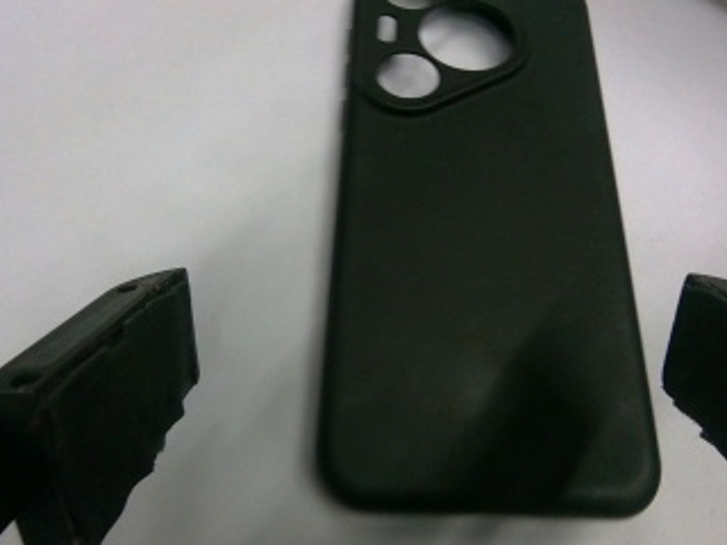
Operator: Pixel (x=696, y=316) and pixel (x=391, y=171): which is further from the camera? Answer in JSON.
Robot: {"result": "pixel (x=391, y=171)"}
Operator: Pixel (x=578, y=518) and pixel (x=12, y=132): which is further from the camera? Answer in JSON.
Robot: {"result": "pixel (x=12, y=132)"}
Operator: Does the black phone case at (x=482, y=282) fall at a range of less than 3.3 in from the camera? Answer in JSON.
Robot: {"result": false}
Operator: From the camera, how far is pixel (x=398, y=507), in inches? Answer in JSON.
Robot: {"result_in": 4.2}
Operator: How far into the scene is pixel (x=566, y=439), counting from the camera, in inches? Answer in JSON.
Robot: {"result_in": 4.3}
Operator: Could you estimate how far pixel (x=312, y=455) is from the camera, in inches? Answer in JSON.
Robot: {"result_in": 4.5}
